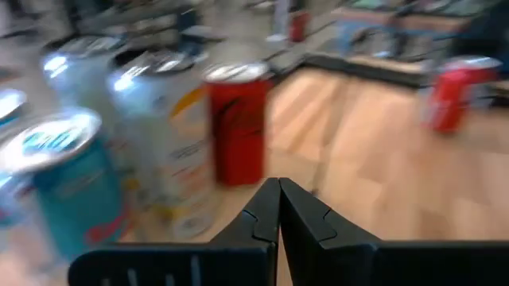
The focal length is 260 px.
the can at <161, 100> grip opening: 4.9 cm
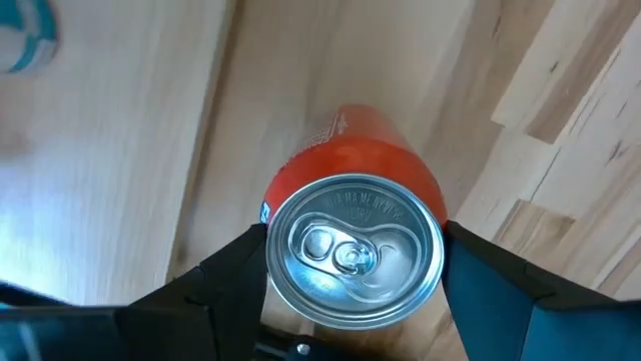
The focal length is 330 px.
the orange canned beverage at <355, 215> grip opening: 5.9 cm
